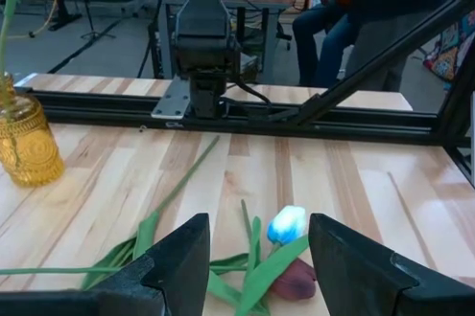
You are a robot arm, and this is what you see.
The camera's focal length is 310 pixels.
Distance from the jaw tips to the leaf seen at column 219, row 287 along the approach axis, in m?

Approximately 0.117 meters.

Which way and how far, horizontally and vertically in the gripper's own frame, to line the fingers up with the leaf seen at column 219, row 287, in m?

The in-plane displacement from the gripper axis to the leaf seen at column 219, row 287 amounts to 0.021 meters left and 0.123 meters down.

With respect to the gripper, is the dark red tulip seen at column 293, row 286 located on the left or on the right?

Confirmed: right.

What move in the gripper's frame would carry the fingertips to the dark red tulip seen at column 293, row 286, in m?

Measured from the fingertips in the gripper frame, the dark red tulip seen at column 293, row 286 lies 0.040 meters right, 0.118 meters down and 0.112 meters forward.

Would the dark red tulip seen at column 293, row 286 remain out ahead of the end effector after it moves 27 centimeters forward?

No.

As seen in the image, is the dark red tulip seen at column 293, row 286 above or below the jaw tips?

The dark red tulip seen at column 293, row 286 appears below the jaw tips in the image.

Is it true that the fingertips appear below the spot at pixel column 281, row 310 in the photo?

No.

